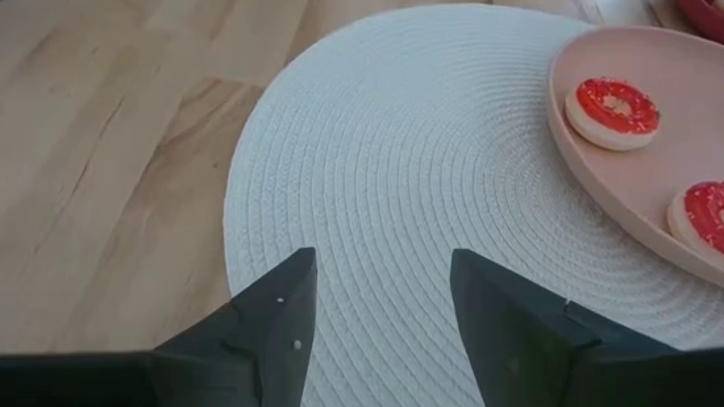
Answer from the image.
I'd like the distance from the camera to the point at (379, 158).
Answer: 21.9 cm.
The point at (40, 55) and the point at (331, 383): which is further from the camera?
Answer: The point at (40, 55).
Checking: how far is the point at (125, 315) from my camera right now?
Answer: 16.1 cm.
